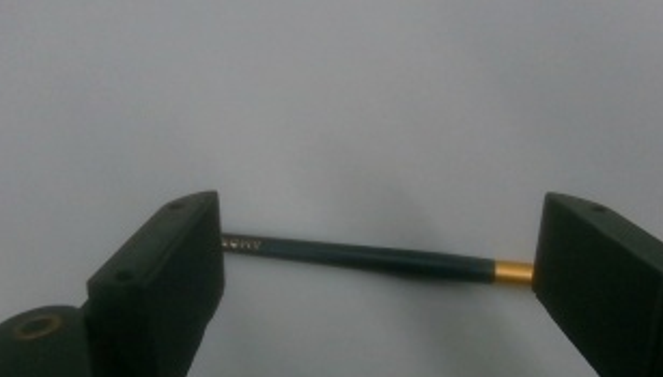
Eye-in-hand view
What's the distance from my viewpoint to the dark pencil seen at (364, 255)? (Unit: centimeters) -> ~15.0 cm.
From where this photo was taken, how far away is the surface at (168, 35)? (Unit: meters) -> ~0.175 m.
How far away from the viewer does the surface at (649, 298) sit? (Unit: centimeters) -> ~6.6 cm.
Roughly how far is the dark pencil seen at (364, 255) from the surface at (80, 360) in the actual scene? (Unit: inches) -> ~4.0 in.
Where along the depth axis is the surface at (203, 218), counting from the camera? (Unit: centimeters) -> ~8.7 cm.
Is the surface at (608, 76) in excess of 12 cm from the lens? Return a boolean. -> True
